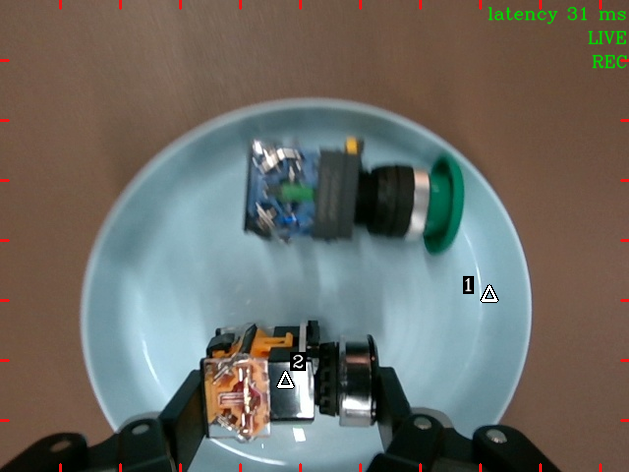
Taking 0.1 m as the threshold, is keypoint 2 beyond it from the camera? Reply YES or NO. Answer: YES
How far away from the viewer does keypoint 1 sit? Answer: 0.172 m from the camera.
